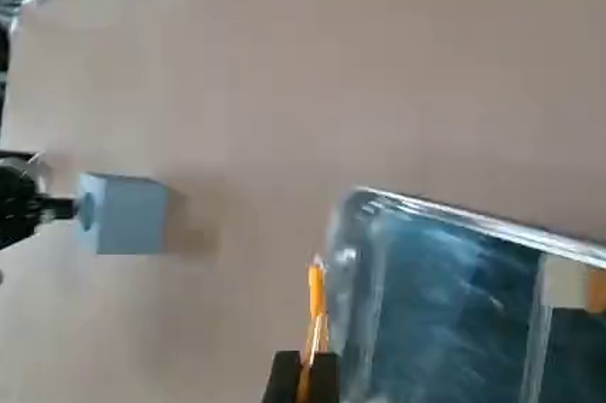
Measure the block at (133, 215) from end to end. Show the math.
True span ~ 10.6 cm
Endpoints: (78, 212), (164, 218)
Span in pixels = sqrt((164 - 78)**2 + (218 - 212)**2) = 86 px
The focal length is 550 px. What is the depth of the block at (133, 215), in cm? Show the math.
Distance = focal length * true span / span in pixels = 550 * 10.6 / 86 = 67.8 cm
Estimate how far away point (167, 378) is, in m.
0.652
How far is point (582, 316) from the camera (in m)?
0.285
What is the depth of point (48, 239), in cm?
111.6
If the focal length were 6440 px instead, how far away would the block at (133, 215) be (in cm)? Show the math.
Distance = focal length * true span / span in pixels = 6440 * 10.6 / 86 = 793.8 cm
